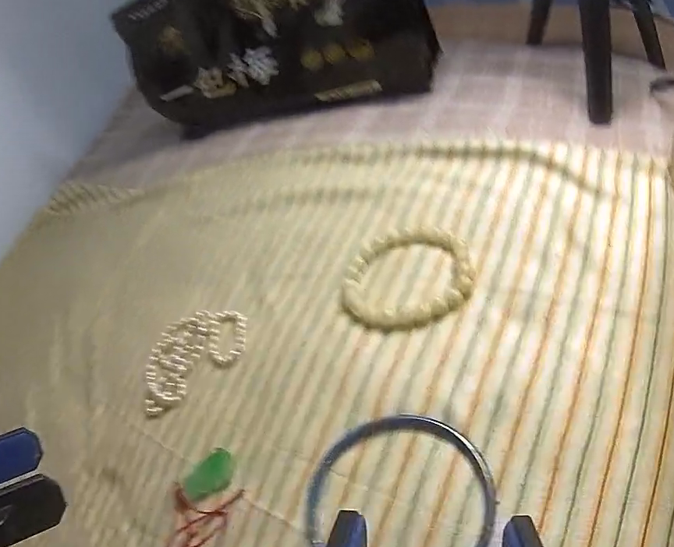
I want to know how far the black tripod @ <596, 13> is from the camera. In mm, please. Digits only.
240
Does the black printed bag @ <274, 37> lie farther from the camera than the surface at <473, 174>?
Yes
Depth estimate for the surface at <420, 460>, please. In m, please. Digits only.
0.165
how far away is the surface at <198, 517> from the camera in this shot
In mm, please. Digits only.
185
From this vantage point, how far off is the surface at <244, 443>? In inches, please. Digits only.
7.8
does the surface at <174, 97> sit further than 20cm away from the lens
Yes
